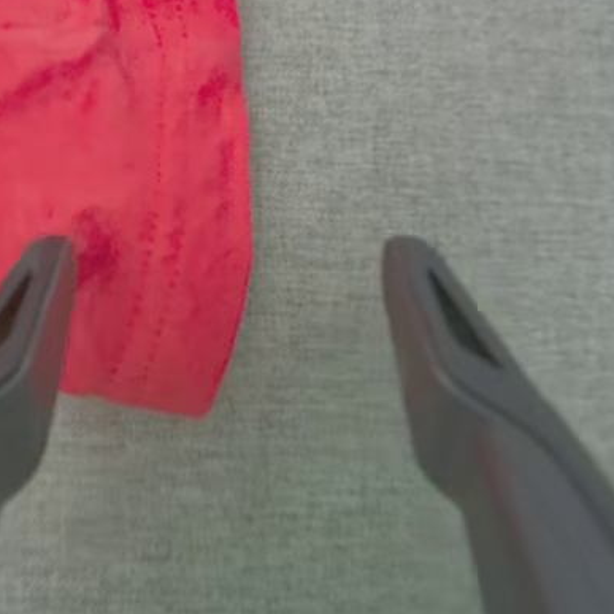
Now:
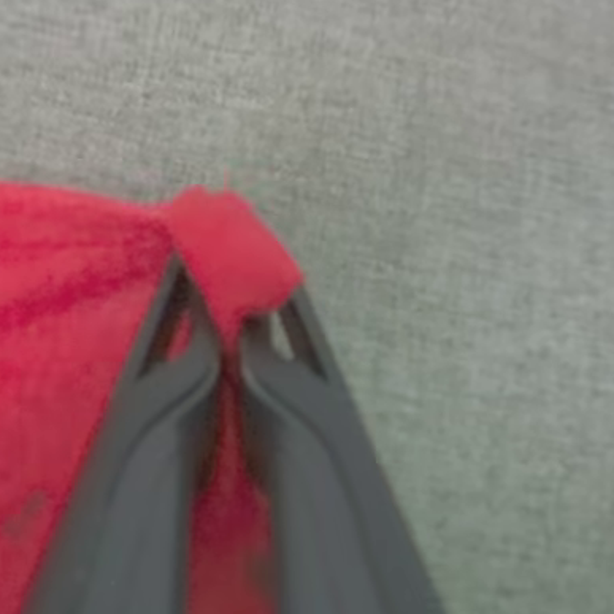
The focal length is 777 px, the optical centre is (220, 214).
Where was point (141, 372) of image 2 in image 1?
on the gripper
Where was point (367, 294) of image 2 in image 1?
out of view
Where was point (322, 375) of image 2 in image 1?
on the gripper
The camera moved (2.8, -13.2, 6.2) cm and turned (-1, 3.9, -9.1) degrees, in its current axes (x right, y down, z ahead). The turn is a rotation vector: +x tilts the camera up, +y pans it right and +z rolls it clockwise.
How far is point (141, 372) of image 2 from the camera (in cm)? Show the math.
Same point in image 1: it moves with the camera, so can't triangulate
Estimated depth ≈ 8.1 cm
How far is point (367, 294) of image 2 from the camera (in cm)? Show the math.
Same point in image 1: out of view, so can't triangulate
Estimated depth ≈ 12.8 cm
